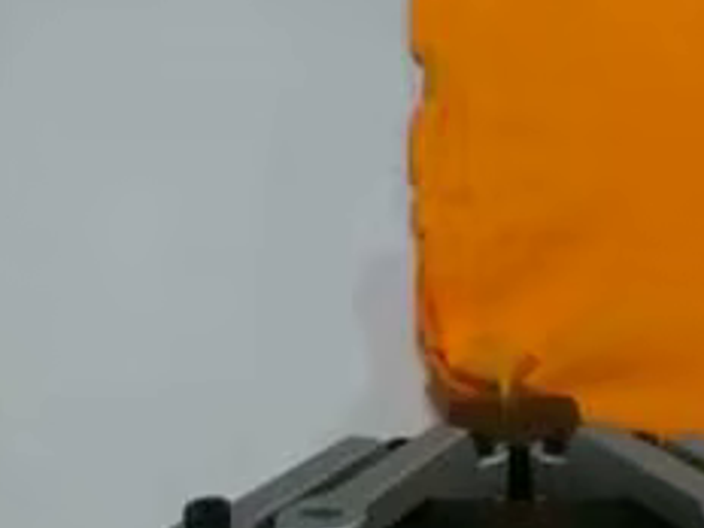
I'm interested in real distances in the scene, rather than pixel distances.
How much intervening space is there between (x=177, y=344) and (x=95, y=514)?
0.191 feet

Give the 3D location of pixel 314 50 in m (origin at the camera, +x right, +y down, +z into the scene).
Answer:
(-0.016, -0.094, 0.435)

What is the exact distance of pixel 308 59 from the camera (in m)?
0.430

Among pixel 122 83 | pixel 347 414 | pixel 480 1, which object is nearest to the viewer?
pixel 347 414

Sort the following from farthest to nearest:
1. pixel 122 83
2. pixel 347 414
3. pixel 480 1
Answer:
pixel 480 1 > pixel 122 83 > pixel 347 414

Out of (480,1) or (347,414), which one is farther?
(480,1)

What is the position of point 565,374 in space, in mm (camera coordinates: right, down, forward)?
(61, 31, 284)

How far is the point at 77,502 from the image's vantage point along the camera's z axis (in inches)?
9.97

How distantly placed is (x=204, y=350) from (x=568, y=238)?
4.88 inches

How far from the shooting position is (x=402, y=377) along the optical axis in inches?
11.32

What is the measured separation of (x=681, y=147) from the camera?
0.380 m

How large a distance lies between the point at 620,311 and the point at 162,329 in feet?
0.450

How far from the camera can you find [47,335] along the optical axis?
11.69 inches

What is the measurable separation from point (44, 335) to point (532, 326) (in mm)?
141

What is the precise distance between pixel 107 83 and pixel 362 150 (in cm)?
11.0

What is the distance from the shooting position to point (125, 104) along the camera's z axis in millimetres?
394

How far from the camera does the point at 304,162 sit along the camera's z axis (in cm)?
36.9

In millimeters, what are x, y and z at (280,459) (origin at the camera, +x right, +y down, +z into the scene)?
(-17, 50, 265)

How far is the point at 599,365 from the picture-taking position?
0.286m

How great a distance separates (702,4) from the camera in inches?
18.98

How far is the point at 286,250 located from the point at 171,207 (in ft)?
0.147

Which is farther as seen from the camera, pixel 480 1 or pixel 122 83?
pixel 480 1
